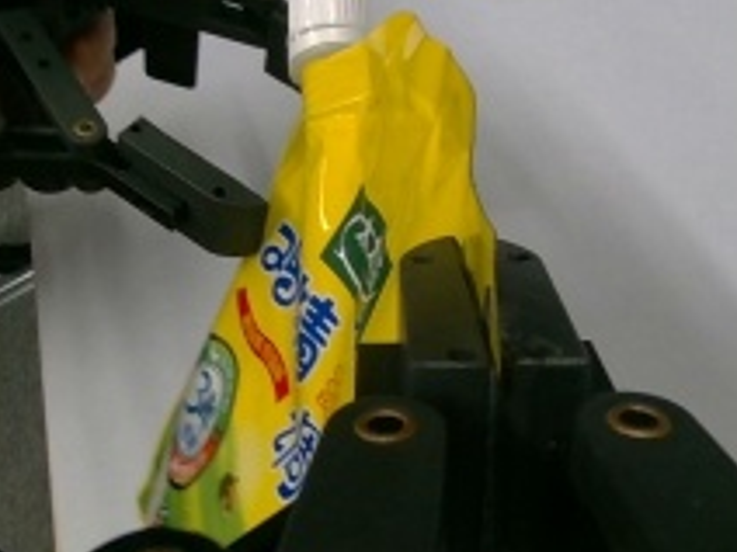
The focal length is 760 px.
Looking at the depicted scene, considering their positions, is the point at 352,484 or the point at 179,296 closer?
the point at 352,484

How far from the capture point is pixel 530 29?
31.3 centimetres

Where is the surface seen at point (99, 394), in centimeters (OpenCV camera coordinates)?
(-10.6, 4.6, 30.4)

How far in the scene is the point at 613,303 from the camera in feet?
0.79

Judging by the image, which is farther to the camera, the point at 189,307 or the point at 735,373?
the point at 189,307

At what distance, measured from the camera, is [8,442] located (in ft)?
4.22

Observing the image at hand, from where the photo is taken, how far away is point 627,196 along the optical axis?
25.8 centimetres

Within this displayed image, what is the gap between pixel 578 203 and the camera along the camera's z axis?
0.866ft

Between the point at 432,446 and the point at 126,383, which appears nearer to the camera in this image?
the point at 432,446

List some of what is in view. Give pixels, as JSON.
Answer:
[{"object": "yellow film", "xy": [359, 210]}]

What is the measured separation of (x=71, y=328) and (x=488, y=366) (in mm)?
286

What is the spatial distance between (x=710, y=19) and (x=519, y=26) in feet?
0.25

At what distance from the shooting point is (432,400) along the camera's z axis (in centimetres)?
7.8

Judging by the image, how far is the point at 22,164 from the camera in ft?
0.62

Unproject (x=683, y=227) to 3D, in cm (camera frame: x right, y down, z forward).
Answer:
(10.4, -1.6, 24.5)

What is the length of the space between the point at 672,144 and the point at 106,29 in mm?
196

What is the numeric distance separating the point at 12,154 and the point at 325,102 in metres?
0.08

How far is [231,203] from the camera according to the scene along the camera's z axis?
18.3 cm
